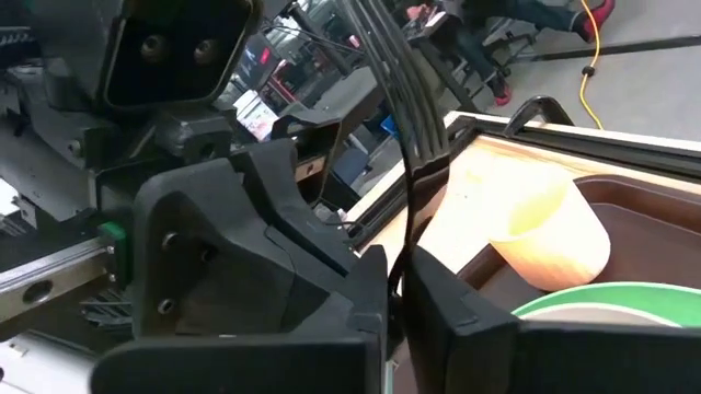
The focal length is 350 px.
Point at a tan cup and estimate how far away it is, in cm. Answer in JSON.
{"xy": [546, 231], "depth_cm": 27.5}
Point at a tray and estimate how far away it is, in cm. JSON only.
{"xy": [648, 213], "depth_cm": 31.1}
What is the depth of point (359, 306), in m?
0.07
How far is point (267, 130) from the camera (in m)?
1.16
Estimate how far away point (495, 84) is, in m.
2.79
